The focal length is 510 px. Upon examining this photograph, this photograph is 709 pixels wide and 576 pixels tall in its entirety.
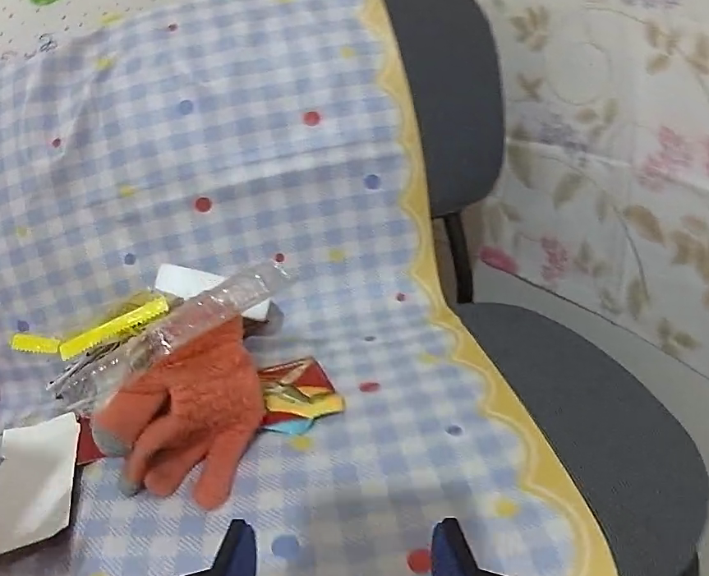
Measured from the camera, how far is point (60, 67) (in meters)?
0.401

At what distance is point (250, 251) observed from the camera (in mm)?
483

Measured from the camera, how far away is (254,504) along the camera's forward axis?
10.45 inches

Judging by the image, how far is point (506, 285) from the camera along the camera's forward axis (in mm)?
684

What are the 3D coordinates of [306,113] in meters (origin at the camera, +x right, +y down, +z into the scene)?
(-0.043, -0.167, 0.458)

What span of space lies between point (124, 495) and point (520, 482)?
0.239 meters

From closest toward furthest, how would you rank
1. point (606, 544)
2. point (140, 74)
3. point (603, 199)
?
point (606, 544) < point (140, 74) < point (603, 199)

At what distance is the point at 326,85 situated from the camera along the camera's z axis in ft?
1.500

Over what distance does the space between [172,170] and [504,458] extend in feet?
1.214

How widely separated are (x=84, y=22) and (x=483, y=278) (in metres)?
0.667

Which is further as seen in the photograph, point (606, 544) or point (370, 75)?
point (370, 75)

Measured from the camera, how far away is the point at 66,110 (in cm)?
40.6

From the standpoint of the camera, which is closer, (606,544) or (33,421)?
(606,544)

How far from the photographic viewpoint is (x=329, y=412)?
336 millimetres

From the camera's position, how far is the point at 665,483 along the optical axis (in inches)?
9.60

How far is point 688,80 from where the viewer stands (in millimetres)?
366

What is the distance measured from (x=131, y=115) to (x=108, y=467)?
0.317 metres

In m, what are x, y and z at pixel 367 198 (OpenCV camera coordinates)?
(0.013, -0.087, 0.484)

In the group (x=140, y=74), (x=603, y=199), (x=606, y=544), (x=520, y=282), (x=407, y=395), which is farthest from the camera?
(x=520, y=282)

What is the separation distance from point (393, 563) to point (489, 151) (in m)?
0.398

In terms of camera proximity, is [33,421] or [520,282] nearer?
[33,421]

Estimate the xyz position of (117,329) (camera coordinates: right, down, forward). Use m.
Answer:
(-0.146, 0.020, 0.290)

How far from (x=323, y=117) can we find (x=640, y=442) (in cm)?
37.8
